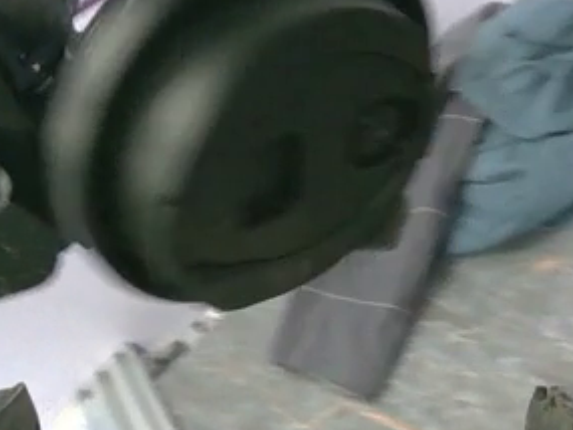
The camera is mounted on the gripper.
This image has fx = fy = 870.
What's the range from the camera to the surface at (539, 31)? Tell me briefly. Answer: 69.6cm.
Pick the farther one: the surface at (17, 426) or the surface at (206, 27). Answer in a sentence. Answer: The surface at (206, 27) is deeper.
what depth is the surface at (515, 147) at
Tell me briefly. Answer: 71.8cm.
Depth of the surface at (364, 71) from the viewer? Tell me briefly. Answer: 17.9cm from the camera.
Check whether the distance from the camera to the surface at (101, 308) is below 50cm. Answer: Nope.
Compute the depth of the surface at (435, 101) in camera coordinates. Tell me briefly. Answer: About 19.8cm from the camera.
